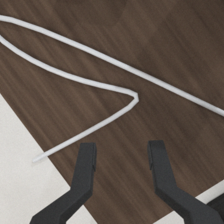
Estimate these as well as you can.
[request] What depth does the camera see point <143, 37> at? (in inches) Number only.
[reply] 6.2
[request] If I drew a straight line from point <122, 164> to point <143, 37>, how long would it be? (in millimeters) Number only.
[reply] 110
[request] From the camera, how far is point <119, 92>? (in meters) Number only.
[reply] 0.162
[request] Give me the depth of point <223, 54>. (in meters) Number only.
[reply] 0.152
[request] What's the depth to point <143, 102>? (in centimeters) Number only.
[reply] 16.3
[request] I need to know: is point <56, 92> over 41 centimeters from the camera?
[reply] no
